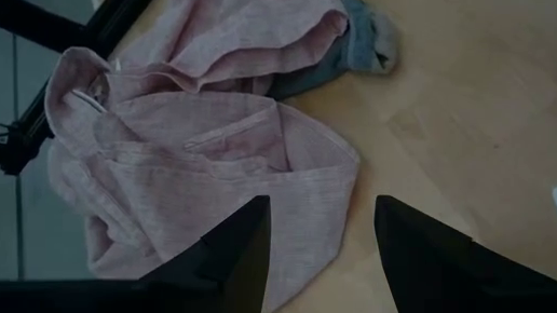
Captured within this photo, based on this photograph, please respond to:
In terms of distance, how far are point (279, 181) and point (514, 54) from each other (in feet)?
0.550

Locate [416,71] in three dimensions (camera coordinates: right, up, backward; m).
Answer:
(0.096, 0.059, -0.240)

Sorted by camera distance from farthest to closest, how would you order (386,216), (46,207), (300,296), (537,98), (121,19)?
(46,207) → (121,19) → (300,296) → (537,98) → (386,216)

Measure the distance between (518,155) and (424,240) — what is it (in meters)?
0.161

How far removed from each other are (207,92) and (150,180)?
3.47 inches

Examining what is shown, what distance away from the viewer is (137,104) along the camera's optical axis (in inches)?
10.86

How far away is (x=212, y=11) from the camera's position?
0.309 meters

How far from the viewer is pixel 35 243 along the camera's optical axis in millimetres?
2109

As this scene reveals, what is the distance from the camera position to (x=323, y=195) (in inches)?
9.25

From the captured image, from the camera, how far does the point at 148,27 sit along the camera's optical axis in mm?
477

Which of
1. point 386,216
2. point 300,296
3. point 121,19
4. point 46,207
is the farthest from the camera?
point 46,207

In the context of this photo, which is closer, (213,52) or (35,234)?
(213,52)

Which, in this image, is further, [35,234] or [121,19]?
[35,234]

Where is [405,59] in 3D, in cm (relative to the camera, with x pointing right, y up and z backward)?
(9.1, 6.9, -24.7)

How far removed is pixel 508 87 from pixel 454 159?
53 mm

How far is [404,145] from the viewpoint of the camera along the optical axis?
0.767ft

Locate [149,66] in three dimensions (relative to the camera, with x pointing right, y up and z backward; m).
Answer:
(-0.099, 0.070, -0.271)

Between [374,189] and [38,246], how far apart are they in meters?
2.401

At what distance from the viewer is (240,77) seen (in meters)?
0.284

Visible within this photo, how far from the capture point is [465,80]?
0.220 metres

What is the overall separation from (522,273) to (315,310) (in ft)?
0.670

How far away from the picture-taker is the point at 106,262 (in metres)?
0.289

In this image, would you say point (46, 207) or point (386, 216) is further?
point (46, 207)
